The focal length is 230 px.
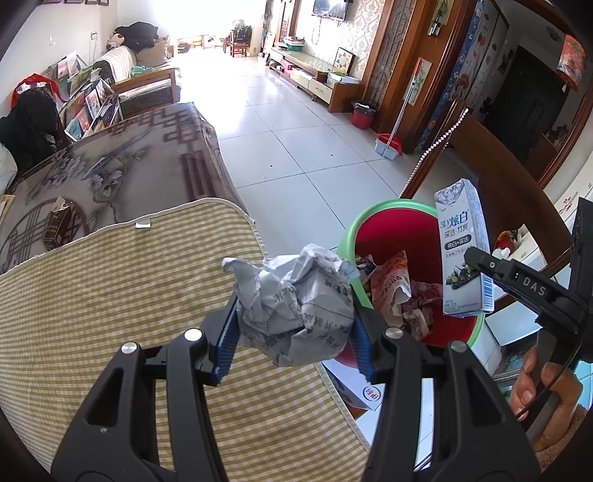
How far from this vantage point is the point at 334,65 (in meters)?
2.258

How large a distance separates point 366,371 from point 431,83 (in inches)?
85.96

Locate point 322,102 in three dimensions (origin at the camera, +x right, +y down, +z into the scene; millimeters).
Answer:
(317, -1490, 2291)

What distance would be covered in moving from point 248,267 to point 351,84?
2.539 m

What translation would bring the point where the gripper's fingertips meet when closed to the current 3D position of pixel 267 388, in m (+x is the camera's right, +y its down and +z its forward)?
(-0.028, 0.124, 0.062)

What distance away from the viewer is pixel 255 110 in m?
2.039

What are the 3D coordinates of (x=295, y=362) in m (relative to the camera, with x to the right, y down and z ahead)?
(0.000, 0.059, 0.093)

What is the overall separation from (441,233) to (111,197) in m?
0.496

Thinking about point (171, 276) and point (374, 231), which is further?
point (374, 231)

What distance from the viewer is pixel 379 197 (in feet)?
5.022

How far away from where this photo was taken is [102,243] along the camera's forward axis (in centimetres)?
24.8

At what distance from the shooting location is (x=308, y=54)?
2.606 m

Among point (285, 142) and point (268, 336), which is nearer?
point (268, 336)

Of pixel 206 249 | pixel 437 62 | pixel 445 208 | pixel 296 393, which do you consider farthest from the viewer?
pixel 437 62

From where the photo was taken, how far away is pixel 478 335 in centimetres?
21.1

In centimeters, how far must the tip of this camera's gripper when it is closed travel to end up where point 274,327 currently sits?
3.9

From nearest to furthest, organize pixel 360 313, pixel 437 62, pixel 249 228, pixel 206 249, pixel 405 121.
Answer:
pixel 360 313 → pixel 206 249 → pixel 249 228 → pixel 437 62 → pixel 405 121

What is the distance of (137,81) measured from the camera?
1201mm

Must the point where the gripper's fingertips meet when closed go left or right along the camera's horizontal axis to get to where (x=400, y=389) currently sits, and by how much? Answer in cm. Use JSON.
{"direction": "right", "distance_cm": 3.0}

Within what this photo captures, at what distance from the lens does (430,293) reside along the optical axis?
33.9cm

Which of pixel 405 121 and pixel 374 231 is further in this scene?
pixel 405 121

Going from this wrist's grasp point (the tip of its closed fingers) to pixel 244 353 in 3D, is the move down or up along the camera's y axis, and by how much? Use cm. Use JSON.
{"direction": "down", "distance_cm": 9.2}

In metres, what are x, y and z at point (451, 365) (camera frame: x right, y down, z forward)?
(0.053, 0.045, 0.054)

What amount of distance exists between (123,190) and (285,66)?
3.187 meters

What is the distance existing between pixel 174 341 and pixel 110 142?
58.0 cm

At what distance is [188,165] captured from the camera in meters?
0.363

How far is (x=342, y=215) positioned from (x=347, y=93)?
157.2 centimetres
